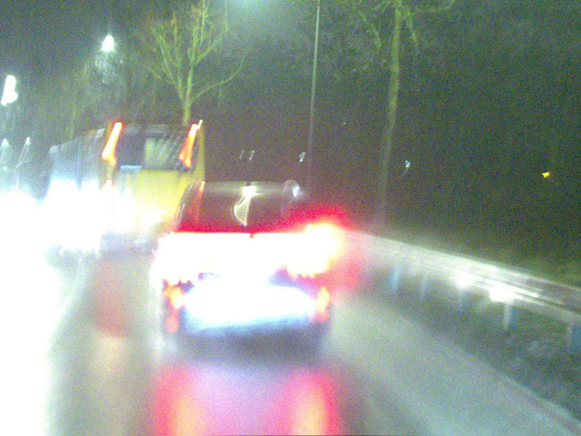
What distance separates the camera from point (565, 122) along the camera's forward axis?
47.9 m

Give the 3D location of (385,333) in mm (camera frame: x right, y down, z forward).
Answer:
(1046, 1261, 13634)

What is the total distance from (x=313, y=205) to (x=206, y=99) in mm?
35613

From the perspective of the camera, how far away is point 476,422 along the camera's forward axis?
27.9ft

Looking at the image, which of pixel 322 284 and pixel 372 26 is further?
pixel 372 26

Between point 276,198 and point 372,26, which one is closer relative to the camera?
point 276,198

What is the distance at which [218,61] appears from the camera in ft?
155

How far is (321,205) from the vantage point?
454 inches

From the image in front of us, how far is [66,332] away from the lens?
1380cm

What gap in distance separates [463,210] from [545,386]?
35.7m

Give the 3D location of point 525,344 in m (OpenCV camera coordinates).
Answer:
(2.24, 1.20, 11.79)

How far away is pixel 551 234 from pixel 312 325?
1152 inches

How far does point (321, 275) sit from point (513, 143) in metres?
42.6

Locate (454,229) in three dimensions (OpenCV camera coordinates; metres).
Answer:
(5.18, 0.36, 39.26)

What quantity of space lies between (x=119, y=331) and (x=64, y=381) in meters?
1.11

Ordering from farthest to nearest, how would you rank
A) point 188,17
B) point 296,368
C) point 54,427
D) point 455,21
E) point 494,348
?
point 188,17, point 455,21, point 494,348, point 296,368, point 54,427

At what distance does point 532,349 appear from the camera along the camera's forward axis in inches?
439

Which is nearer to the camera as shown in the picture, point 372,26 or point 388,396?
point 388,396

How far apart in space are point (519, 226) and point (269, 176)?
102 ft

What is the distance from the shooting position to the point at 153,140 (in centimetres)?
3037

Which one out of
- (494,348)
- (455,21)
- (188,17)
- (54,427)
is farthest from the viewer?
(188,17)

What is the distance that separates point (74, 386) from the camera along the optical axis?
10118mm

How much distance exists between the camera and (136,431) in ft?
26.6
